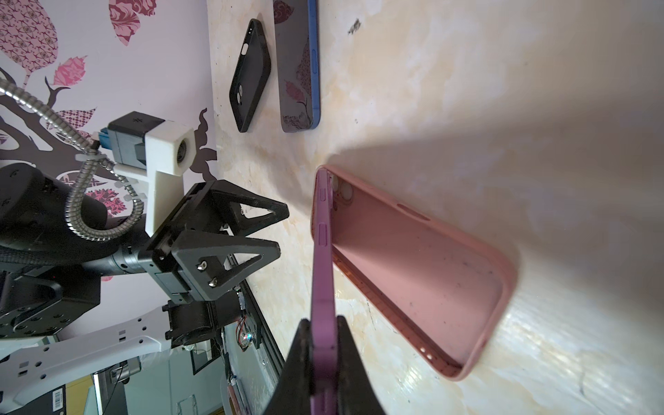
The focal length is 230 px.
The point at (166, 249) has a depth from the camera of 19.4 centimetres.
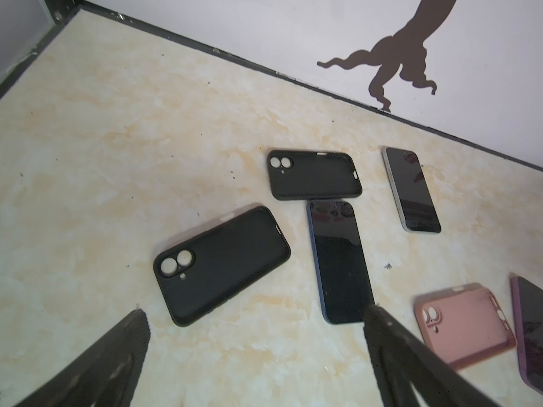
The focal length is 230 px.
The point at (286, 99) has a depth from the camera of 40.2 centimetres.
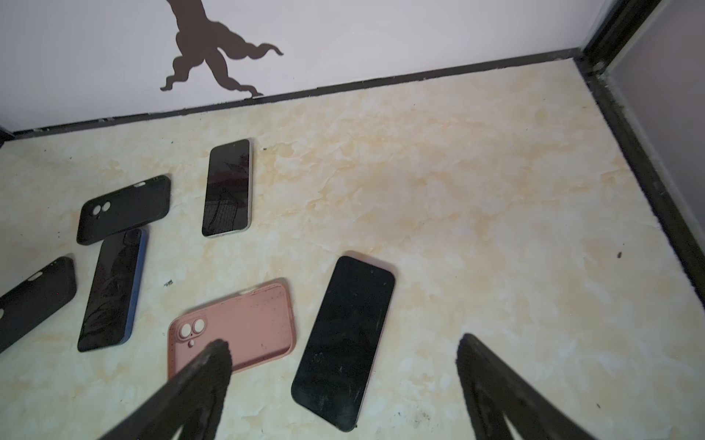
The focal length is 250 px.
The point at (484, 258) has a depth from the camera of 26.9 centimetres.
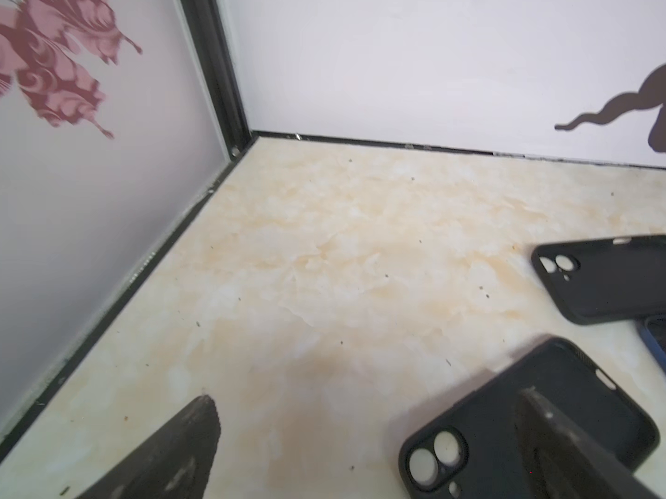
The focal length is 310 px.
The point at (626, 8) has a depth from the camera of 30.3 centimetres.
